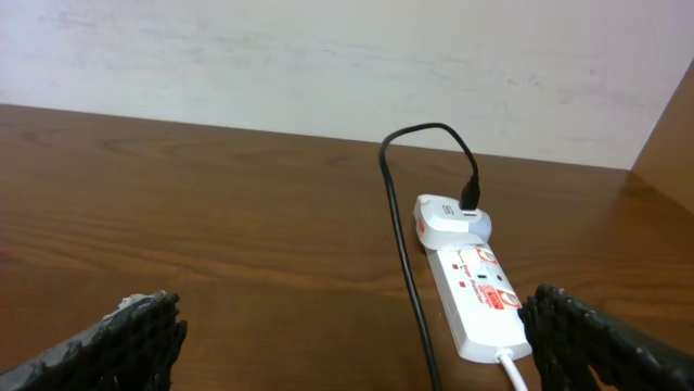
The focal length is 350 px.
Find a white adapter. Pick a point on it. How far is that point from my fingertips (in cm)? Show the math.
Where the fingertips would meet: pixel (342, 323), depth ≈ 9.5 cm
White adapter: pixel (453, 229), depth ≈ 34.5 cm
Forward = object depth − fingertip depth = 34.5 − 9.5 = 25.0 cm
Right of the fingertips ≈ 10.8 cm
Down from the fingertips ≈ 0.0 cm
Total distance = √(forward² + right² + down²) = √(25.0² + 10.8² + 0.0²) = 27.2 cm
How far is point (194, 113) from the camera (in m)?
0.606
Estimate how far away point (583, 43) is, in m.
0.557
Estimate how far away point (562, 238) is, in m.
0.448
